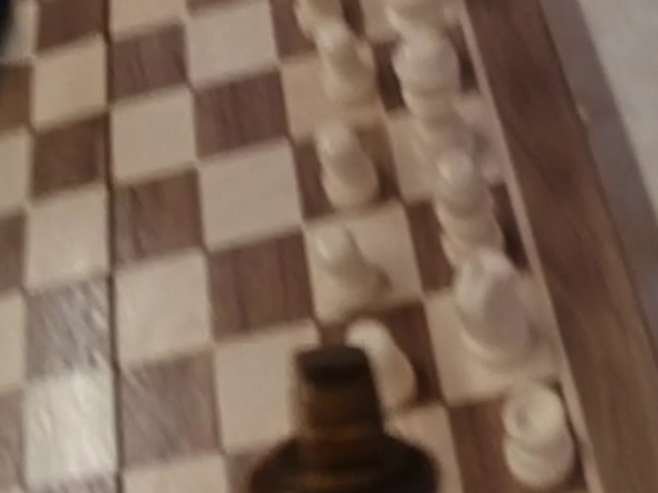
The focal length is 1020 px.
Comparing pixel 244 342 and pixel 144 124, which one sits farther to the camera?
pixel 144 124

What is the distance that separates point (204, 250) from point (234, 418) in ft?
0.174

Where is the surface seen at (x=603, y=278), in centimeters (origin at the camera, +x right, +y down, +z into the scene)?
(7.2, 0.9, 26.3)

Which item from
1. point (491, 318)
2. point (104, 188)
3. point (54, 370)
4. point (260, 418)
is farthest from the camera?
point (104, 188)

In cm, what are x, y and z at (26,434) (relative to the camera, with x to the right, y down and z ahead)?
(-8.5, 5.3, 28.0)

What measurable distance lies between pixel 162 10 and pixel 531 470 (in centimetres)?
20.4

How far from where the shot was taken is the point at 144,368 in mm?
281

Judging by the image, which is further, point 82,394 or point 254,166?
point 254,166

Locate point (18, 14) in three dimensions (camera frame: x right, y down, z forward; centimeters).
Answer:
(-11.5, -8.5, 36.3)

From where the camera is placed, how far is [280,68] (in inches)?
12.61

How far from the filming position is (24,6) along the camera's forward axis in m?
0.363

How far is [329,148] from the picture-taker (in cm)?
27.0

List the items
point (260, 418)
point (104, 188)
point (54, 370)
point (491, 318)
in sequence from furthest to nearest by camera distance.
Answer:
point (104, 188), point (54, 370), point (260, 418), point (491, 318)

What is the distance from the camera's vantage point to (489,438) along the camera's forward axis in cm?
25.0

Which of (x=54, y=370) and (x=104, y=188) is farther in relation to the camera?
(x=104, y=188)

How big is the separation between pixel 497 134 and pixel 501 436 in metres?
0.090

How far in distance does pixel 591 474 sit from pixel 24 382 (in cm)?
15.9

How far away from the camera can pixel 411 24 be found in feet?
0.927

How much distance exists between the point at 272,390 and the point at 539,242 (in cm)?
8.2

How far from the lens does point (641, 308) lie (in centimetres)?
25.7

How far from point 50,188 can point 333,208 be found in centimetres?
9.5

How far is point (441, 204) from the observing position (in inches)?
9.84

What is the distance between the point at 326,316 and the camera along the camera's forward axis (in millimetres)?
276
